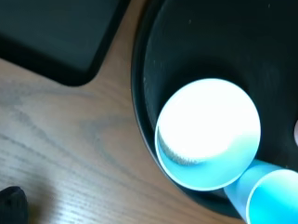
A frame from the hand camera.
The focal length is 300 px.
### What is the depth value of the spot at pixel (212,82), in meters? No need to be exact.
0.33 meters from the camera.

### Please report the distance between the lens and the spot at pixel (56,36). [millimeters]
About 322 millimeters.

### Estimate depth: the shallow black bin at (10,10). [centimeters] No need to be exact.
I'd say 31 centimeters.

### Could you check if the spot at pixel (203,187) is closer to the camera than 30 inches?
Yep.

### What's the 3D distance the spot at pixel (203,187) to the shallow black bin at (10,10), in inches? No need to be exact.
It's about 11 inches.

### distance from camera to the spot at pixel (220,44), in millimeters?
355 millimeters or so.

